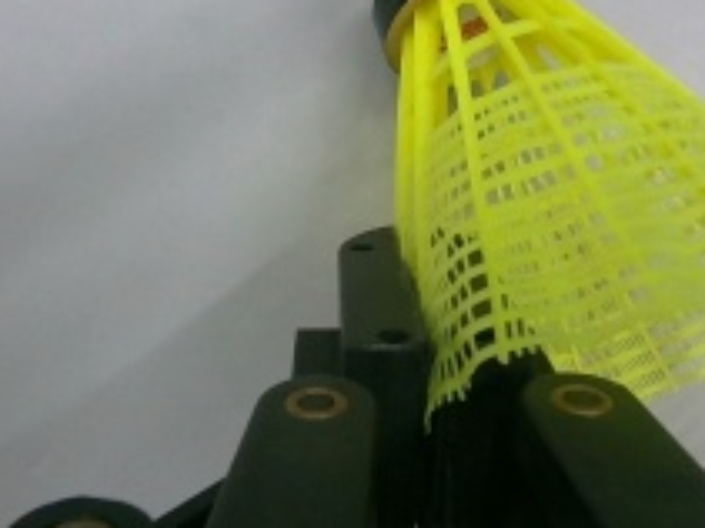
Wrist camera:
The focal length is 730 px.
Operator: Please tell me whether the spot at pixel (x=365, y=78) or the spot at pixel (x=609, y=496) is farther from the camera.
Robot: The spot at pixel (x=365, y=78) is the more distant one.
Operator: Which of the spot at pixel (x=466, y=75) and the spot at pixel (x=108, y=212) is at the front, depth-wise?
Robot: The spot at pixel (x=466, y=75) sits closer.
Operator: Q: distance between the spot at pixel (x=8, y=329) and the spot at pixel (x=365, y=78), in cm?
Robot: Approximately 7 cm.
